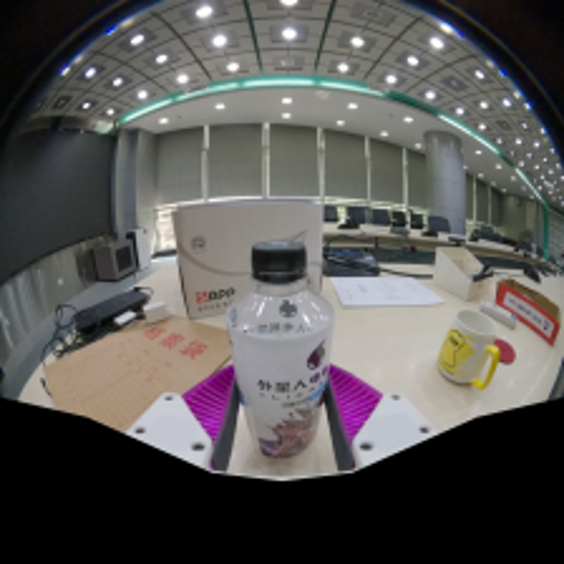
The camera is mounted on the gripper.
**Question:** Is the counter at (378, 333) located more distant from the camera compared to the bottle at (278, 353)? Answer in JSON.
**Answer:** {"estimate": true}

**Question:** Depth of point (225, 169) from the viewer? Answer in feet. Answer in JSON.
**Answer:** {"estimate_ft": 14.9}

**Question:** Distance from the bottle at (278, 353) to point (313, 144)? Answer in feet. Answer in JSON.
**Answer:** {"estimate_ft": 18.6}

**Question:** Which sits closer to the camera, point (137, 142) or point (172, 134), in this frame? Answer in JSON.
**Answer:** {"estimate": "point (137, 142)"}

**Question:** Does point (278, 273) appear deeper in the image than point (185, 162)? Answer in JSON.
**Answer:** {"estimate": false}

